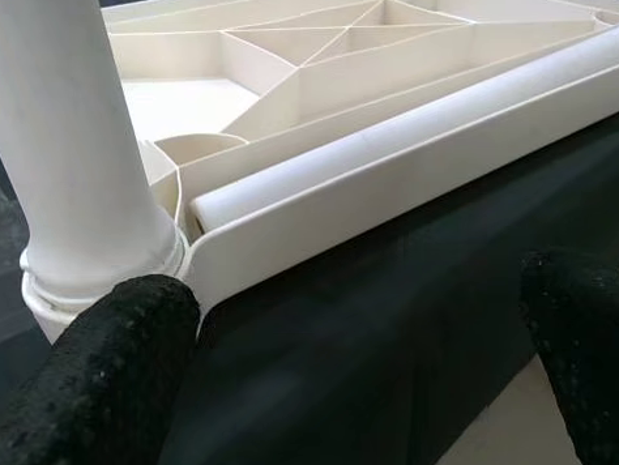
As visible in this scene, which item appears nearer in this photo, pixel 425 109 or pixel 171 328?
pixel 171 328

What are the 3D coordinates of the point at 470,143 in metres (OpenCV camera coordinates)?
(0.076, -0.042, 0.247)

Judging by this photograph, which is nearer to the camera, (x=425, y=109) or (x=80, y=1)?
(x=80, y=1)

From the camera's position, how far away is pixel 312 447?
179mm

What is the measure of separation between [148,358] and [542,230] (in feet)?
0.716

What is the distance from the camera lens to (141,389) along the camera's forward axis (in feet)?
0.243

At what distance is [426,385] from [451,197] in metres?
0.097

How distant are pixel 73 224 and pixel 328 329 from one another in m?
0.099

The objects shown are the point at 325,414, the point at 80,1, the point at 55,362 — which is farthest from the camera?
the point at 325,414

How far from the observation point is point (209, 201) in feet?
0.671

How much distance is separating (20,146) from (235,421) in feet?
0.345

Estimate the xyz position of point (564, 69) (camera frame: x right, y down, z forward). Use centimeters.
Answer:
(14.2, -9.1, 29.3)

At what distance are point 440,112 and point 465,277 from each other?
0.270 feet

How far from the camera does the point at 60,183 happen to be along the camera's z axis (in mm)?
143

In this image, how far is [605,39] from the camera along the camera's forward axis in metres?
0.320

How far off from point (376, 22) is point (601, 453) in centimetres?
45.4

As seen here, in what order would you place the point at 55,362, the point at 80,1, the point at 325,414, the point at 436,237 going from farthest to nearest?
the point at 436,237 → the point at 325,414 → the point at 80,1 → the point at 55,362

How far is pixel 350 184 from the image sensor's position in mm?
213

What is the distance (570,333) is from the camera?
82 mm

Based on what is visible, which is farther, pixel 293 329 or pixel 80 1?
pixel 293 329

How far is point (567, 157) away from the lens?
0.949ft

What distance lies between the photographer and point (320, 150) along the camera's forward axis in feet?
0.742

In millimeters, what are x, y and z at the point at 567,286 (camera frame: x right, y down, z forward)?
(41, 9, 84)
